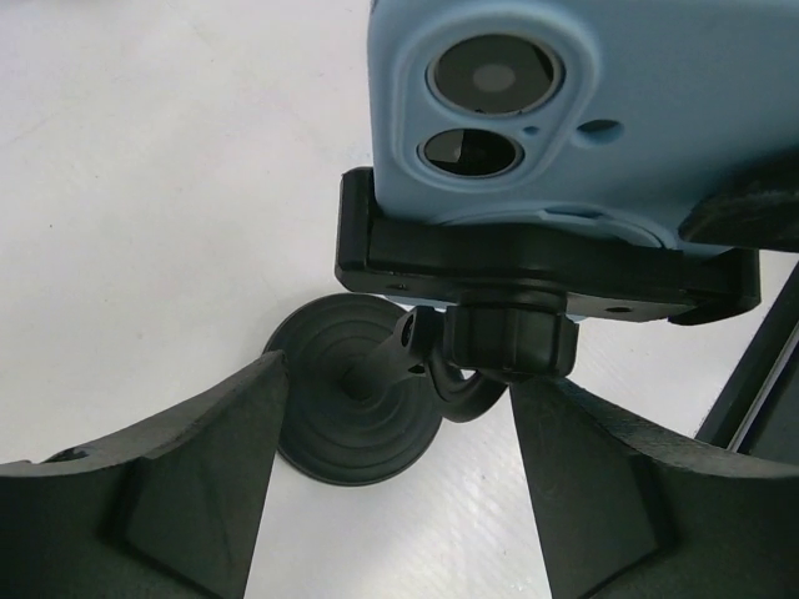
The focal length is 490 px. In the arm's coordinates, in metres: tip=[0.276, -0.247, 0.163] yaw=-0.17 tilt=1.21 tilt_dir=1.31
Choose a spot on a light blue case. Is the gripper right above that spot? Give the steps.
Light blue case: pixel (694, 77)
Where the gripper would land: (397, 363)
Error right in the picture: about 0.011 m
Error up in the picture: about 0.014 m
Picture right, in the arm's axes = (cos(yaw), sin(yaw)) = (cos(-0.17), sin(-0.17)) = (0.986, -0.169)
Picture up, in the arm's axes = (-sin(yaw), cos(yaw)) = (0.169, 0.986)
Move = error right * picture right + error up * picture up = 0.011 * (0.986, -0.169) + 0.014 * (0.169, 0.986) = (0.013, 0.012) m
Target = tip + move = (0.276, -0.247) + (0.013, 0.012) = (0.289, -0.235) m
Distance to move = sqrt(0.013^2 + 0.012^2) = 0.018 m
Lined up (within 0.02 m)? 0.018 < 0.02, so yes
